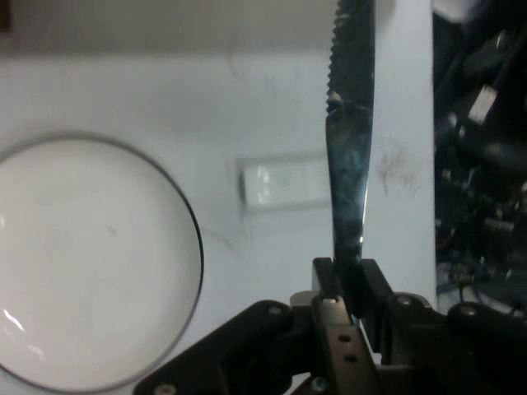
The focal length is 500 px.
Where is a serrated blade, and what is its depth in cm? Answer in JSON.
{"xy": [350, 94], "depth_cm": 16.6}
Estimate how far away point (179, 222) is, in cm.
36.7
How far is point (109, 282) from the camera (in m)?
0.374
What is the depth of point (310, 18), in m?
0.375
